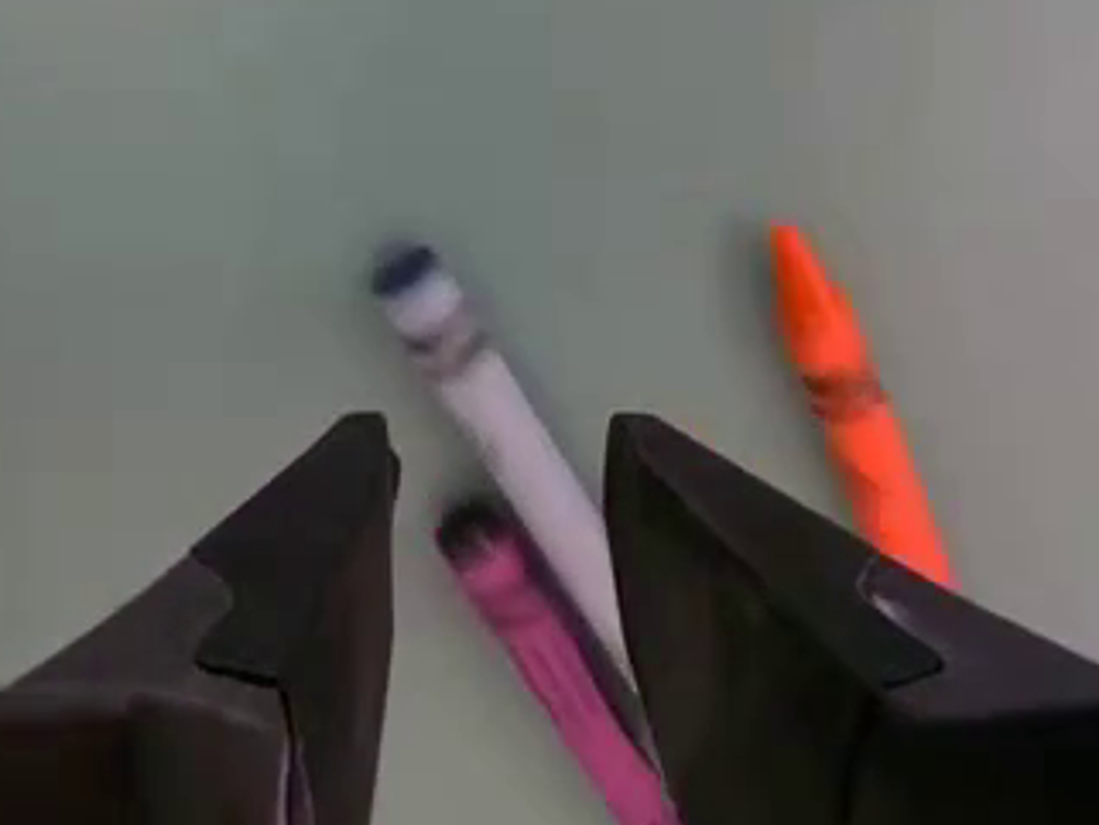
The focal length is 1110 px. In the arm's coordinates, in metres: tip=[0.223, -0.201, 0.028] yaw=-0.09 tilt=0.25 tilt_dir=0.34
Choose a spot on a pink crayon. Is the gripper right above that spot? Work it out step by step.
Pink crayon: at (559, 679)
Going straight down, the gripper lands at: (494, 464)
Gap right in the image ≈ 0.008 m
Gap up in the image ≈ -0.027 m
Image right, in the arm's axes = (cos(yaw), sin(yaw)) = (cos(-0.09), sin(-0.09)) = (0.996, -0.090)
Image up, in the arm's axes = (-sin(yaw), cos(yaw)) = (0.090, 0.996)
Move = gap right × image right + gap up × image up = 0.008 × (0.996, -0.090) + (-0.027) × (0.090, 0.996) = (0.006, -0.028) m
Goal = tip + move = (0.223, -0.201) + (0.006, -0.028) = (0.229, -0.229) m
Distance to move = √(0.006² + (-0.028)²) = 0.029 m
Lined up (within 0.02 m)? 0.029 ≥ 0.02, so no
